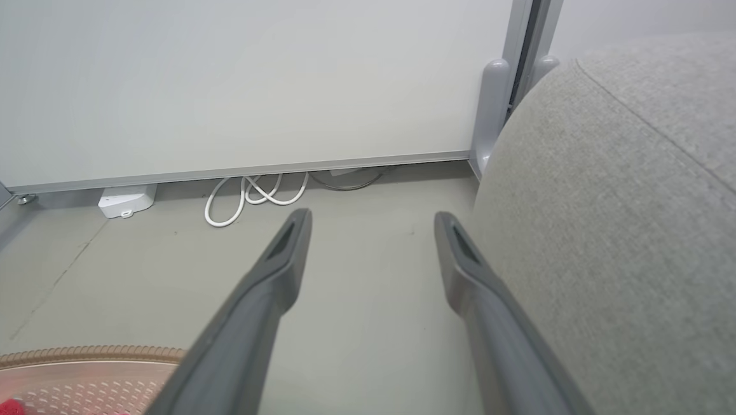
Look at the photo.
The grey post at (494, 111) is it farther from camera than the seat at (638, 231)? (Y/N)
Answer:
Y
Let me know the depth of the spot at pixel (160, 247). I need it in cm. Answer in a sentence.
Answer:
Relative to the camera, the spot at pixel (160, 247) sits at a depth of 55.4 cm.
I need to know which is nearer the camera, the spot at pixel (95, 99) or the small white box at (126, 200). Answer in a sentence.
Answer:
Of the spot at pixel (95, 99) and the small white box at (126, 200), nearest the camera position is the spot at pixel (95, 99).
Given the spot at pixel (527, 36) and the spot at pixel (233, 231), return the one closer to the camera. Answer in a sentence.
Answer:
Of the two, the spot at pixel (527, 36) and the spot at pixel (233, 231), the one nearest the camera is the spot at pixel (527, 36).
